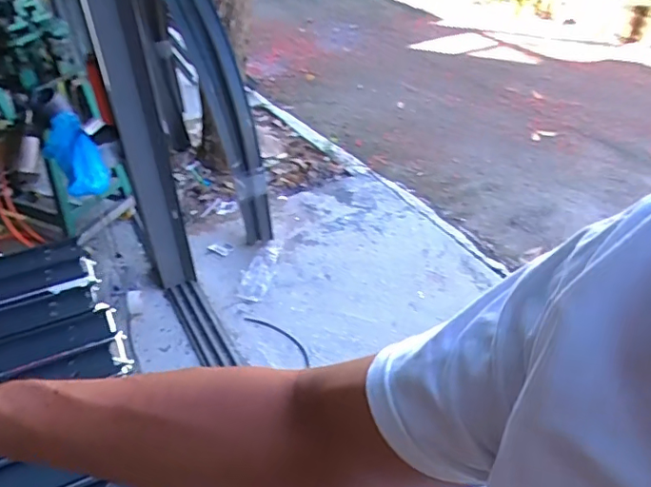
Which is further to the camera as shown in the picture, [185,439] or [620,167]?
[620,167]

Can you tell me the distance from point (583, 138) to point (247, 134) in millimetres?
1558

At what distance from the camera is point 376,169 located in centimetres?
257.4

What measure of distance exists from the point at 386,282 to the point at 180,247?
2.652 ft

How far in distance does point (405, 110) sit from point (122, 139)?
5.309 feet

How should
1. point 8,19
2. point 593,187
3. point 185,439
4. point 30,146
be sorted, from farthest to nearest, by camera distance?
point 593,187, point 30,146, point 8,19, point 185,439

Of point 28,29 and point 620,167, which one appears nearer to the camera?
point 28,29

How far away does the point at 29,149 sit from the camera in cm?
202.1

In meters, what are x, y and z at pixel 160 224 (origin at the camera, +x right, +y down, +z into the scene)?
(-0.600, -0.067, 1.921)

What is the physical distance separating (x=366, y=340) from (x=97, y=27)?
4.305 feet

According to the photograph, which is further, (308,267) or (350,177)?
(350,177)

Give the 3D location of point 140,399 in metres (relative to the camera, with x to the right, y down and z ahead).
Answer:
(-0.120, 0.101, 0.342)

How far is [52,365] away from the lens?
2.113ft

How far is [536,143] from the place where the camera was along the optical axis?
2541 millimetres

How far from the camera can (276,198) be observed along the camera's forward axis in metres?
2.421

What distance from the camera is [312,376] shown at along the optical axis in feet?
1.158

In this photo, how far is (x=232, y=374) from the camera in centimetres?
35.5

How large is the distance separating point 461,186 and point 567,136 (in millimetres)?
595

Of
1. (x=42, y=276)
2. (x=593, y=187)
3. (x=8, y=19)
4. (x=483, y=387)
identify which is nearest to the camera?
(x=483, y=387)

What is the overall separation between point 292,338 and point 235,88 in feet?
3.127

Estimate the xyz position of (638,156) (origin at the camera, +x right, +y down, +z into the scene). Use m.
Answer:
(1.397, -0.389, 2.361)

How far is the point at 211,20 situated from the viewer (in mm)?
1950

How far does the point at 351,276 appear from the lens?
6.965 feet
